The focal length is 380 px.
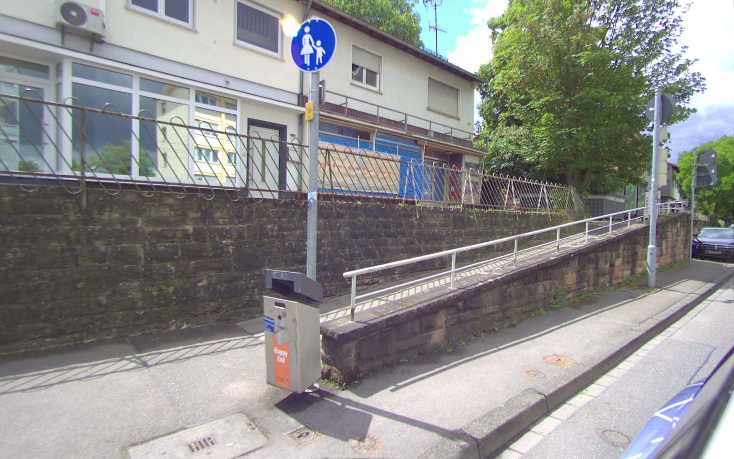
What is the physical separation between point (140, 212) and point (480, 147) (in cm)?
1639

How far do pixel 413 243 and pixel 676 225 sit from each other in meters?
10.7

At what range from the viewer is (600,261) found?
757 centimetres

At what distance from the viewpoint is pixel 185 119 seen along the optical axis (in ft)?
16.0

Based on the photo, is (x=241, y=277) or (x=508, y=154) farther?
(x=508, y=154)

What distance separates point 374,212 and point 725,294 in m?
8.14

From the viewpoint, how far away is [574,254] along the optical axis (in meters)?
6.52

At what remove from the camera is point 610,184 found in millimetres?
20231

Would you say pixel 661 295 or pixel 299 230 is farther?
pixel 661 295

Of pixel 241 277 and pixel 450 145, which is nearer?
pixel 241 277

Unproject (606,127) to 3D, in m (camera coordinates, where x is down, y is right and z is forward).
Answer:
(-2.95, 7.71, 11.96)

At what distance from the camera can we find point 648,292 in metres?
7.56

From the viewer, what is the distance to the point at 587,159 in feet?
41.3

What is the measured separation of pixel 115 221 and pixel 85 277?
0.65 meters

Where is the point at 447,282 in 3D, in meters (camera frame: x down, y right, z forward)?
(0.95, 1.47, 6.57)

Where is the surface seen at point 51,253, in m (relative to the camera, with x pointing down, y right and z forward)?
(0.27, -3.16, 3.85)

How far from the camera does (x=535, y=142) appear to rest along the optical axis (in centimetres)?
1400

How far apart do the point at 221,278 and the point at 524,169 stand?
1955 centimetres

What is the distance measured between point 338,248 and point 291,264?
0.91 meters

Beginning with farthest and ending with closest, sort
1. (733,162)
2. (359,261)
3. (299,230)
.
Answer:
(733,162) → (359,261) → (299,230)

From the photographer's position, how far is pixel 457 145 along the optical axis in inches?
679

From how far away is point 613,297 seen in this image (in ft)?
22.7

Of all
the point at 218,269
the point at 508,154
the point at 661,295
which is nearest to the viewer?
the point at 218,269
